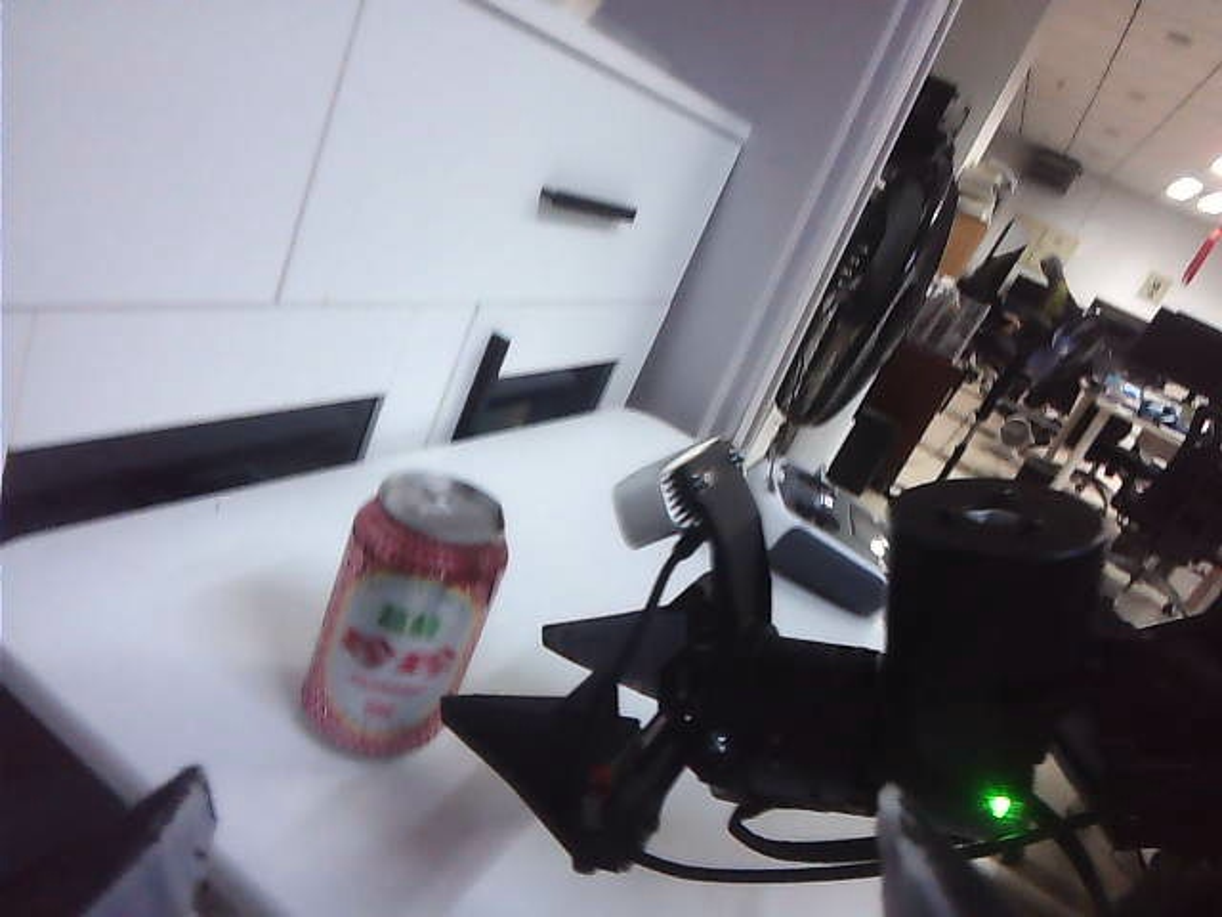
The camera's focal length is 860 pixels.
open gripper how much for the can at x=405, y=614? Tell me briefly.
Just about 62 millimeters.
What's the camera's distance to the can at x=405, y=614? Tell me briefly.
335 millimeters from the camera.
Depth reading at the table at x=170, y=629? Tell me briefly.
Roughly 393 millimeters from the viewpoint.
